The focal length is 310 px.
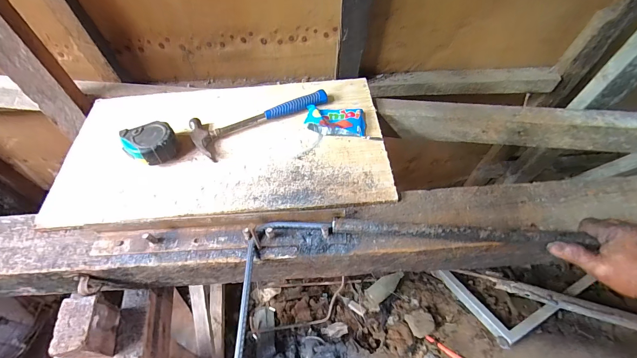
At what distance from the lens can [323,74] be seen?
85.8 centimetres

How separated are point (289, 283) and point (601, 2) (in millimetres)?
1345

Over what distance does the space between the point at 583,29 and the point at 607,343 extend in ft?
3.361

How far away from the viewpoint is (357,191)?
1.665ft

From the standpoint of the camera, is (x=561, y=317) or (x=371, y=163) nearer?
(x=371, y=163)

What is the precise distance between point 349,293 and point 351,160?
884mm

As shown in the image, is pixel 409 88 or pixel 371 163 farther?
pixel 409 88

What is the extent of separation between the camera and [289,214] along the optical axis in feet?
1.525

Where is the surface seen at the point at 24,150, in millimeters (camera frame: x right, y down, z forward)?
(-1010, -97, 1058)

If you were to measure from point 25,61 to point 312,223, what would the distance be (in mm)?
607

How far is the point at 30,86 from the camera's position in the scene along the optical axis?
2.007ft

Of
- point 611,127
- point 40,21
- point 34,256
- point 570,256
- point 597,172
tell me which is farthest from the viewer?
point 597,172

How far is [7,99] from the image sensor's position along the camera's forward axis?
0.741m

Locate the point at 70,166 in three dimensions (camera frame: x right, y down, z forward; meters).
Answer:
(-0.433, -0.022, 0.539)

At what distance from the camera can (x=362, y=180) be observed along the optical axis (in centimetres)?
51.9

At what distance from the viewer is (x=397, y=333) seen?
1.132 meters

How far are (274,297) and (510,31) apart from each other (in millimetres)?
1219

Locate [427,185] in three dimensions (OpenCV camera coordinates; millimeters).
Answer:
(469, 29, 1329)

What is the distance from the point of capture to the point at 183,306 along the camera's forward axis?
1.110 meters

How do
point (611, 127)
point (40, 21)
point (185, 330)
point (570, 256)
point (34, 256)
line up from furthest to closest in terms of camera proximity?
point (185, 330)
point (40, 21)
point (611, 127)
point (34, 256)
point (570, 256)

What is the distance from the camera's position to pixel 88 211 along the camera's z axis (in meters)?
0.494

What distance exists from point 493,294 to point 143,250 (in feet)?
4.020

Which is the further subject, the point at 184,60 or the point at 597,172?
the point at 597,172
